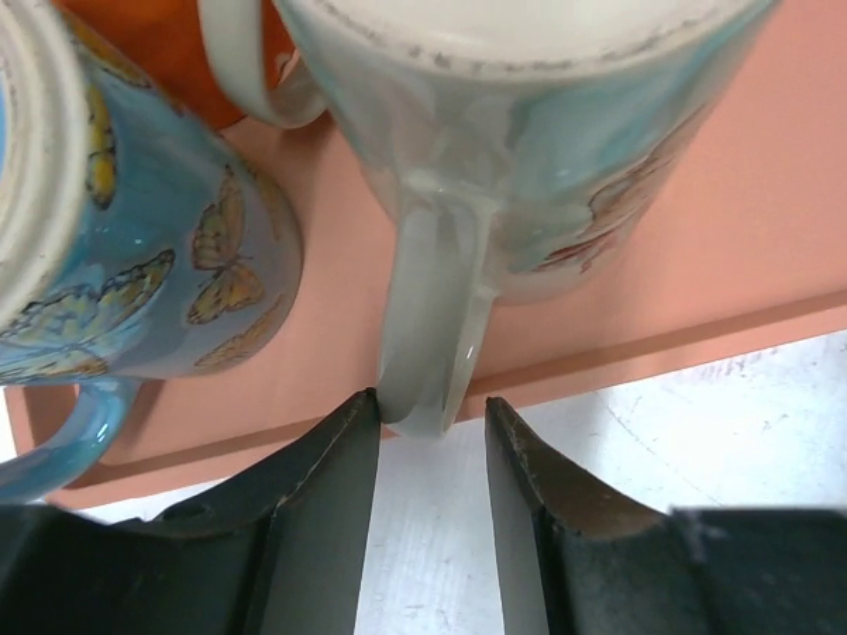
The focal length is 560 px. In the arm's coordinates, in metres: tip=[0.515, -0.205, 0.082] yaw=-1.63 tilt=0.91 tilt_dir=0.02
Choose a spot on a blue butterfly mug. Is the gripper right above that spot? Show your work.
Blue butterfly mug: at (143, 254)
Where the gripper would land: (429, 407)
Error right in the image ≈ -0.053 m
Error up in the image ≈ 0.034 m
Image right, in the arm's axes = (cos(yaw), sin(yaw)) = (cos(-1.63), sin(-1.63)) = (-0.059, -0.998)
Image up, in the arm's axes = (-sin(yaw), cos(yaw)) = (0.998, -0.059)
Move = error right × image right + error up × image up = -0.053 × (-0.059, -0.998) + 0.034 × (0.998, -0.059) = (0.037, 0.051) m
Target = tip + move = (0.515, -0.205) + (0.037, 0.051) = (0.552, -0.154) m
Length of the move = √(0.037² + 0.051²) = 0.063 m
Lined up (within 0.02 m)? 0.063 ≥ 0.02, so no
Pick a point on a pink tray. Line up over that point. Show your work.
Pink tray: at (791, 211)
Where the gripper would land: (429, 407)
Error right in the image ≈ 0.118 m
Error up in the image ≈ 0.064 m
Image right, in the arm's axes = (cos(yaw), sin(yaw)) = (cos(-1.63), sin(-1.63)) = (-0.059, -0.998)
Image up, in the arm's axes = (-sin(yaw), cos(yaw)) = (0.998, -0.059)
Move = error right × image right + error up × image up = 0.118 × (-0.059, -0.998) + 0.064 × (0.998, -0.059) = (0.057, -0.122) m
Target = tip + move = (0.515, -0.205) + (0.057, -0.122) = (0.572, -0.327) m
Length of the move = √(0.057² + (-0.122)²) = 0.135 m
Lined up before moving (within 0.02 m)? 0.135 ≥ 0.02, so no
